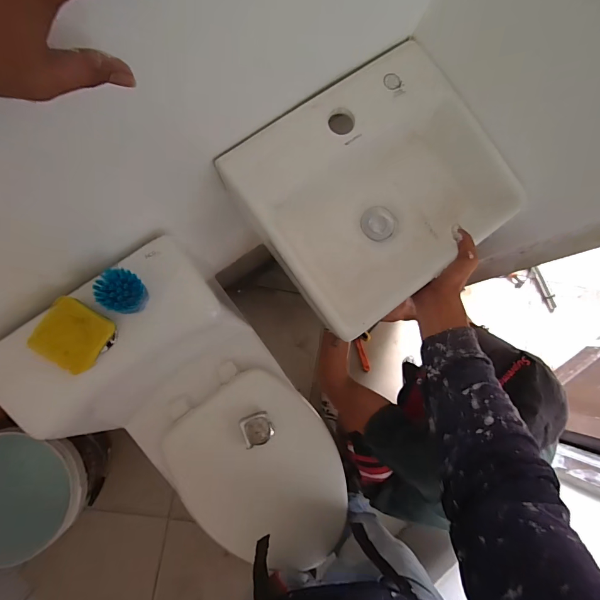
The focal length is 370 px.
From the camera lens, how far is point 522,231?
604 mm

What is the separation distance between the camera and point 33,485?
0.829 m

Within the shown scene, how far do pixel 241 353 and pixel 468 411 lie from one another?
0.565 metres

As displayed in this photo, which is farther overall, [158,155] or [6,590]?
[6,590]

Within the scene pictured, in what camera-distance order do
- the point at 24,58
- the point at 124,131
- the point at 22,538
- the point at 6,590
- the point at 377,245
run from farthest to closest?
the point at 6,590
the point at 22,538
the point at 377,245
the point at 124,131
the point at 24,58

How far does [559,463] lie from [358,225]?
94.4 cm

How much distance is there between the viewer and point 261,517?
80.0 centimetres

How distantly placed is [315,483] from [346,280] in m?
0.540

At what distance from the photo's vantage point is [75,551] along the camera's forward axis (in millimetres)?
1153

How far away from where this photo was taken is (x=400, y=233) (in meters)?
0.582

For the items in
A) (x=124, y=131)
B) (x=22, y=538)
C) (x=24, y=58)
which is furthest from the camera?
(x=22, y=538)

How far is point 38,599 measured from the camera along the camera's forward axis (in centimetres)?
109.1

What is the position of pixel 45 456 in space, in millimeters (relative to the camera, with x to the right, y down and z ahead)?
(-586, 361, 848)

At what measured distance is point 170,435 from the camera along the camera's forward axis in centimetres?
80.2

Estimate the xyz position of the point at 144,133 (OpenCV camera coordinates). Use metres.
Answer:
(-0.215, -0.231, 0.510)

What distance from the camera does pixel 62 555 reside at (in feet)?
3.744

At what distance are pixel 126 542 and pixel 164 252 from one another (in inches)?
43.80

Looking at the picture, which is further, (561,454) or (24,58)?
(561,454)

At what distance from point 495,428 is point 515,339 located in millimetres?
1223

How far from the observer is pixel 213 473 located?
799 mm

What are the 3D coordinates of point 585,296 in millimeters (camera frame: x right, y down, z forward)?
(1131, -14, 1456)

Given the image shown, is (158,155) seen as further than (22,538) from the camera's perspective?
No

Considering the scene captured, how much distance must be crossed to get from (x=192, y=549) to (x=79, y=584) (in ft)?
1.135
